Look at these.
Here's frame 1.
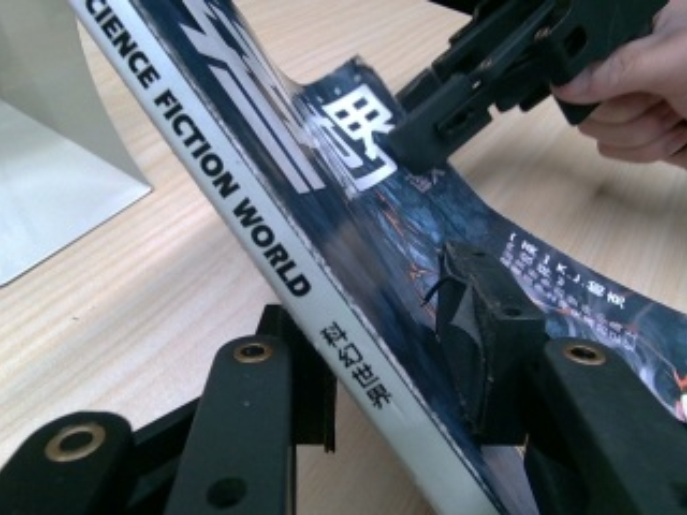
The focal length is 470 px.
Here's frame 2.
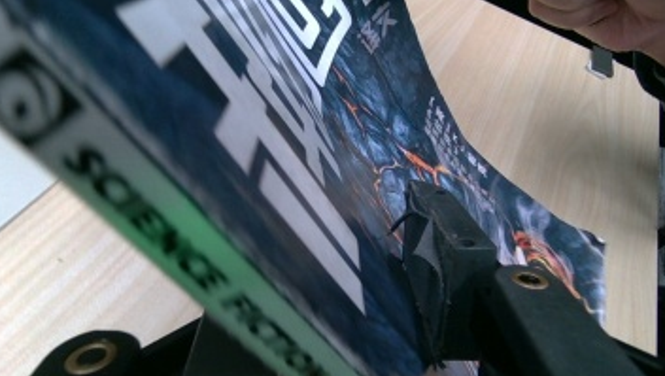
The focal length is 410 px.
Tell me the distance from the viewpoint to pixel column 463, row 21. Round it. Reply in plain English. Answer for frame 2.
Pixel column 463, row 21 lies at roughly 16 inches from the camera.
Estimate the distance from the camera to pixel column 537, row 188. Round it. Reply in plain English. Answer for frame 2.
The scene depth at pixel column 537, row 188 is 11 inches.
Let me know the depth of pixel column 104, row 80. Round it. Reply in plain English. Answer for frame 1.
From the look of it, pixel column 104, row 80 is 12 inches from the camera.
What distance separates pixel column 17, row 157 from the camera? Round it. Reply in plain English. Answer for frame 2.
The camera is separated from pixel column 17, row 157 by 9 inches.
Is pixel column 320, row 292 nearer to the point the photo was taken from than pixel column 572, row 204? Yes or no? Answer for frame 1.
yes
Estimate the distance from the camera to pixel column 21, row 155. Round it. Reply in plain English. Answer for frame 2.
Pixel column 21, row 155 lies at roughly 9 inches from the camera.
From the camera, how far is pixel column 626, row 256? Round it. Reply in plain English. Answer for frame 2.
Along the camera's viewing axis, pixel column 626, row 256 is 10 inches out.
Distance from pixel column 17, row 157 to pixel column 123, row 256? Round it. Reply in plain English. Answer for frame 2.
Pixel column 123, row 256 and pixel column 17, row 157 sit about 3 inches from each other.
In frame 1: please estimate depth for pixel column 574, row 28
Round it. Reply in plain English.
The distance between the lens and pixel column 574, row 28 is 6 inches.
